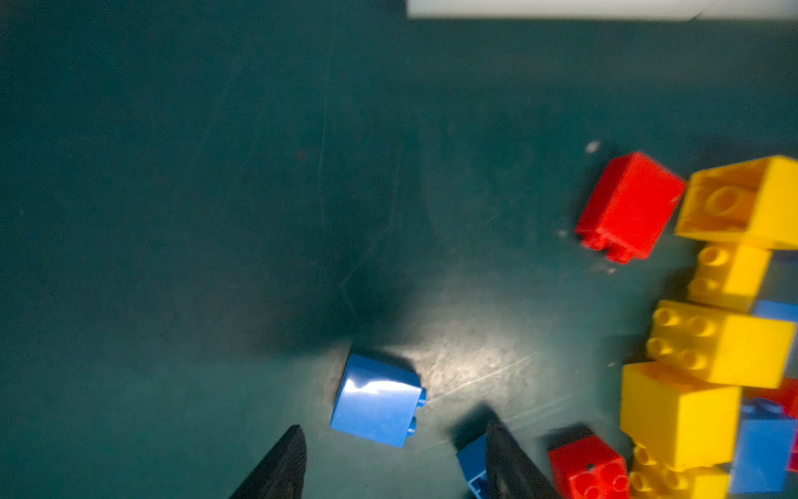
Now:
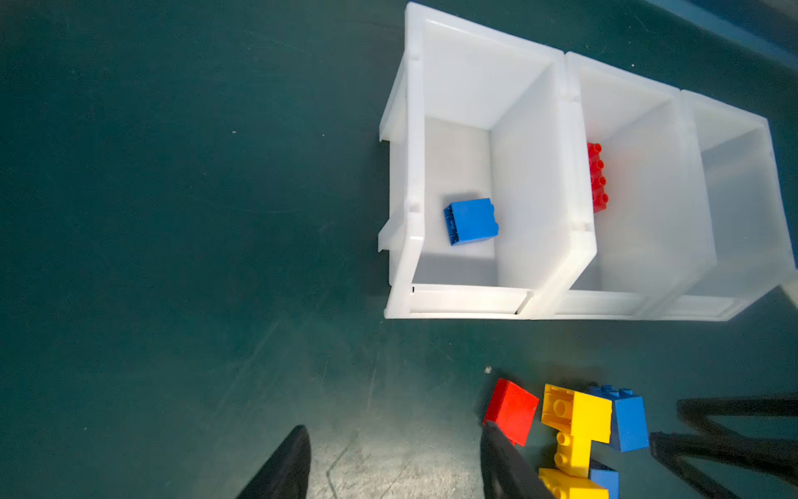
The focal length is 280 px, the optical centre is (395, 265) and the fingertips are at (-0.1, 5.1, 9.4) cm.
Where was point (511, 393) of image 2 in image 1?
[634, 173]
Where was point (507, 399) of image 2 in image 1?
[625, 185]
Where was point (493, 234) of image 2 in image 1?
out of view
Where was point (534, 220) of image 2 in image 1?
out of view
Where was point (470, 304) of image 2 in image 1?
out of view
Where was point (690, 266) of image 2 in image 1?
out of view
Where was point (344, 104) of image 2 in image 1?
out of view
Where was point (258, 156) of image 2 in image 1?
out of view
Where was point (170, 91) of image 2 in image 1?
out of view
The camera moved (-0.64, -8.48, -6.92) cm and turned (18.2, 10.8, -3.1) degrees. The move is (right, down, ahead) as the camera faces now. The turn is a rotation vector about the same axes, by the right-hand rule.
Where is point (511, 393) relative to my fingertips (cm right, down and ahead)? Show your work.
Match in image 1: (634, 173)
Lens distortion: small, but non-square pixels can throw off triangulation
Depth by eye ≈ 22.4 cm
Right of the camera ≈ 9.4 cm
Down from the camera ≈ 9.6 cm
Offset = (right, down, depth) − fingertips = (9.4, 9.6, 22.4) − (-0.1, 5.1, 9.4) = (9.5, 4.5, 13.0) cm
If I closed now, would that point be between the fingertips? no
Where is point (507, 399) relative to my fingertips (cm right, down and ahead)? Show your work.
Match in image 1: (625, 185)
Lens distortion: small, but non-square pixels can throw off triangulation
Depth by eye ≈ 22.3 cm
Right of the camera ≈ 9.0 cm
Down from the camera ≈ 10.0 cm
Offset = (right, down, depth) − fingertips = (9.0, 10.0, 22.3) − (-0.1, 5.1, 9.4) = (9.1, 4.9, 12.9) cm
If I closed now, would that point be between the fingertips? no
